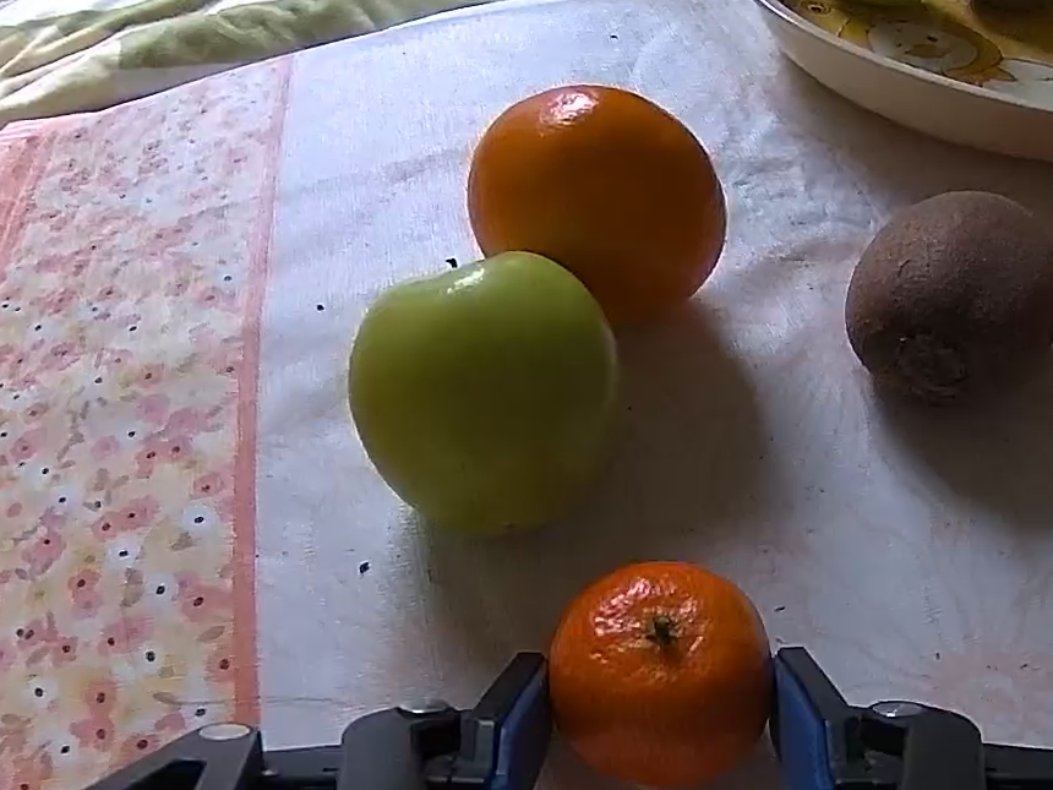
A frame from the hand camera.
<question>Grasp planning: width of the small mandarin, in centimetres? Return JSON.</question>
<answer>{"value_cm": 3.4}</answer>
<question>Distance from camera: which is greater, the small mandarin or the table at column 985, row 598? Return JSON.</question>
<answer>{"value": "table"}</answer>
